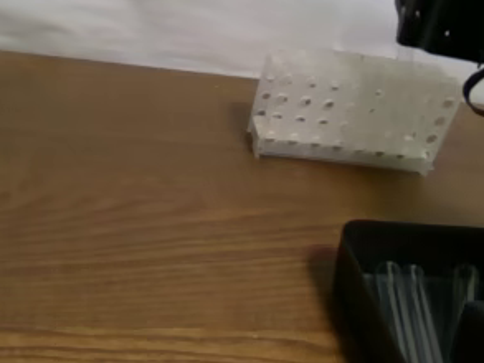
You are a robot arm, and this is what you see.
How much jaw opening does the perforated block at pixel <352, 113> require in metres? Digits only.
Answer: 0.105
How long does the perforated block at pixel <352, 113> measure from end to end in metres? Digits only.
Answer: 0.189
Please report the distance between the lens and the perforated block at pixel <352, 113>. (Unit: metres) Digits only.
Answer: 0.492
